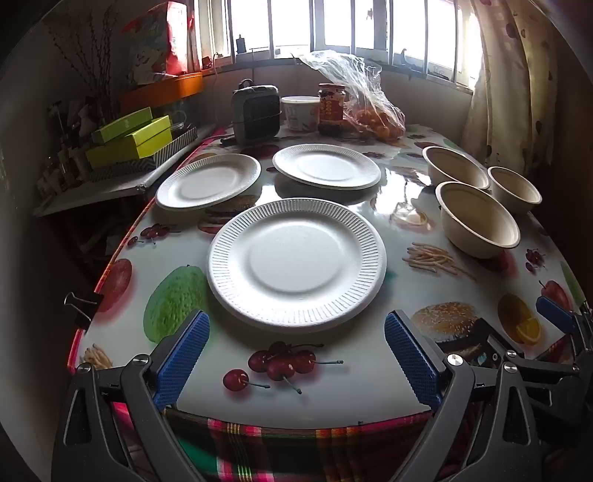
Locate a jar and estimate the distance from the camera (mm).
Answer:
(331, 108), 460 mm

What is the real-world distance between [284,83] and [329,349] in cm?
81.5

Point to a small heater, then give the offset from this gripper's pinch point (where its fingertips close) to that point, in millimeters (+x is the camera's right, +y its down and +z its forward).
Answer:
[256, 113], offset (-83, -326, 295)

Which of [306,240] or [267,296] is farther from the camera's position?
[306,240]

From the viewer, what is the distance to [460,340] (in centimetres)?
14.8

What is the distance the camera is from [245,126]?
43.3 centimetres

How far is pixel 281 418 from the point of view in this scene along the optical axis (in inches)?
4.85

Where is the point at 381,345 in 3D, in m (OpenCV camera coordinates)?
(0.067, 0.075, 0.157)

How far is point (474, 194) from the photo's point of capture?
246 mm

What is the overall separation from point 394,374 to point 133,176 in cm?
62.0

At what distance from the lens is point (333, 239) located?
0.243 m

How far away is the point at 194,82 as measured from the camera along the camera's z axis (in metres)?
0.548

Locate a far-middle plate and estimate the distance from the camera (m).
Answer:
(326,167), 0.363 m

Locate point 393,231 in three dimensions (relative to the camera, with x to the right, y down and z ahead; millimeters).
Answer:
(115, -20, 250)

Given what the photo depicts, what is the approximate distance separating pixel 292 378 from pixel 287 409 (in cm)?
2.3

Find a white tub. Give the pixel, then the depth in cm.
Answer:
(300, 111), 50.0 cm

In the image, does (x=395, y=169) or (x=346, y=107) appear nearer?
(x=395, y=169)

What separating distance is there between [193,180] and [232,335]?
286mm

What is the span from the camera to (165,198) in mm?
303

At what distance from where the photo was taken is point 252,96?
39.3cm

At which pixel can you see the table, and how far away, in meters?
[352,378], 0.141 meters

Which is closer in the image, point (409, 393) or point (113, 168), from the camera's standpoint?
point (409, 393)
